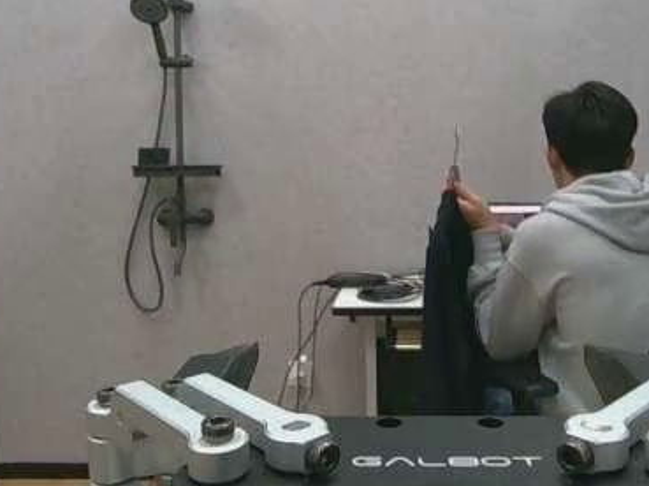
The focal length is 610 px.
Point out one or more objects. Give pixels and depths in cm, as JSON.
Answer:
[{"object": "dark garment", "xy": [447, 317], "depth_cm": 136.1}]

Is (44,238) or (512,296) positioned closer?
(512,296)

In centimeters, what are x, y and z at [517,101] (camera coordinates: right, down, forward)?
(69.8, -51.0, 210.1)

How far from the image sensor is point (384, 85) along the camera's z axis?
2141mm

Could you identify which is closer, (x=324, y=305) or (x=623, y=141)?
(x=623, y=141)

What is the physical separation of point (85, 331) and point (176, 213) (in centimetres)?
57.0

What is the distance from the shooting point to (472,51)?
2.092m

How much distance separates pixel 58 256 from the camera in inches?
92.33

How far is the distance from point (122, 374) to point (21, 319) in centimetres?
41.9

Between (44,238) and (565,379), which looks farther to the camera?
(44,238)

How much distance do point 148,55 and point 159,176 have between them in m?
0.448

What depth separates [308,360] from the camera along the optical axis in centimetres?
229.4

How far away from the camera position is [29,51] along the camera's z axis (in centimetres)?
224.2

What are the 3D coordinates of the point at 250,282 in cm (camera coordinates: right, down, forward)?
(-25.5, 13.3, 229.5)

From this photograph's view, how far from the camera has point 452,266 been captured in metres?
1.359

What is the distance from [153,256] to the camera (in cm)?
231.5

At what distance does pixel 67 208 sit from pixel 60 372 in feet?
1.969

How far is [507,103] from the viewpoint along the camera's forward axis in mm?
2106
